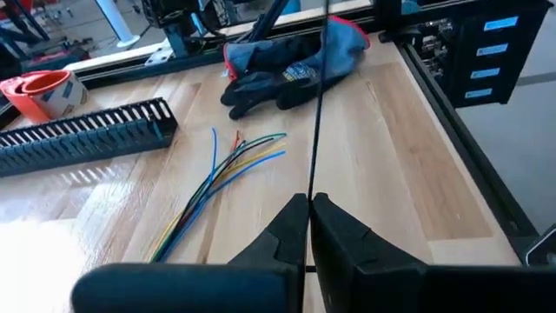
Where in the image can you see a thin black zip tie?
(317, 113)

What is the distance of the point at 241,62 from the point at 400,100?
0.23m

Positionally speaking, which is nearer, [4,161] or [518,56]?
[4,161]

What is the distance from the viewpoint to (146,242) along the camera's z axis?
0.885ft

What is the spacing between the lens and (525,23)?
0.44 m

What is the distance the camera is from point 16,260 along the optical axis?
0.29m

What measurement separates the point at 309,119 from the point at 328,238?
0.28 m

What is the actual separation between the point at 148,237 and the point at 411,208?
0.799 ft

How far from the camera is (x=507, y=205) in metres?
0.21

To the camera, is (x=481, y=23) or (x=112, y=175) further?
(x=481, y=23)

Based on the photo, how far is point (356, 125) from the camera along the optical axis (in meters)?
0.32

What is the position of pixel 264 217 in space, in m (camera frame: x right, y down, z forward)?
(-0.014, 0.054, 0.259)

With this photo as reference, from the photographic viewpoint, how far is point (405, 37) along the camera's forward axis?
0.43 metres

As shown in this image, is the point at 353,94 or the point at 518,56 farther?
the point at 518,56

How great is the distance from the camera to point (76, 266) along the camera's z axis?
0.878ft

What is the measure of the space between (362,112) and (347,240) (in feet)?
0.94

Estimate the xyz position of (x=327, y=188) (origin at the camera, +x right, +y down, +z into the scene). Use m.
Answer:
(0.045, 0.028, 0.267)

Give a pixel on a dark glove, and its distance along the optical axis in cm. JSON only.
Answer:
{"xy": [289, 60], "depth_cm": 40.8}

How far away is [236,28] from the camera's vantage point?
0.61 m
